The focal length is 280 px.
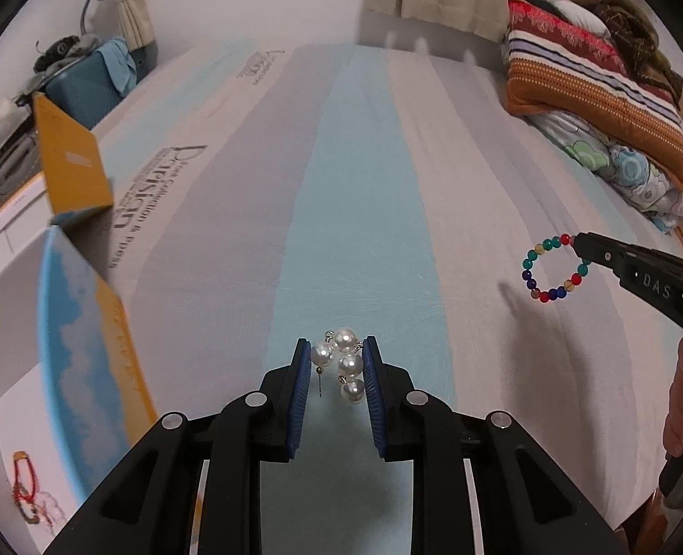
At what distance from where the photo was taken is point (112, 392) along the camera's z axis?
122mm

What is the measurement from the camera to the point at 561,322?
23.2 centimetres

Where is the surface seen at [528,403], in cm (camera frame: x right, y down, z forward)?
(16.7, 11.1, 18.6)

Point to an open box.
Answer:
(17, 301)

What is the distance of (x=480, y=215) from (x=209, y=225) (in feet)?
1.06

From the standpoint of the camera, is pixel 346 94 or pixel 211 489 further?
pixel 346 94

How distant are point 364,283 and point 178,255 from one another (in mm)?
190

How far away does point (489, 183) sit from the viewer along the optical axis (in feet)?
1.19

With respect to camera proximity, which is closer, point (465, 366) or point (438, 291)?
point (465, 366)

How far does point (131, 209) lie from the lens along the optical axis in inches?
11.43

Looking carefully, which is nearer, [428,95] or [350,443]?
[350,443]

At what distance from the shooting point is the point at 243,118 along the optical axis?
1.438 ft

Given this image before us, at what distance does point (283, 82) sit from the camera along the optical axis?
54.5 cm

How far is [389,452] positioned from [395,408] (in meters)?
0.01

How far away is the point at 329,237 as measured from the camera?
0.897 feet

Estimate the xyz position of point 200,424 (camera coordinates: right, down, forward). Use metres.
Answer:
(-0.042, 0.044, 0.066)

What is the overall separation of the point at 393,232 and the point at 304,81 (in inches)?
20.42

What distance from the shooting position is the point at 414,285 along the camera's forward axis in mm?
247
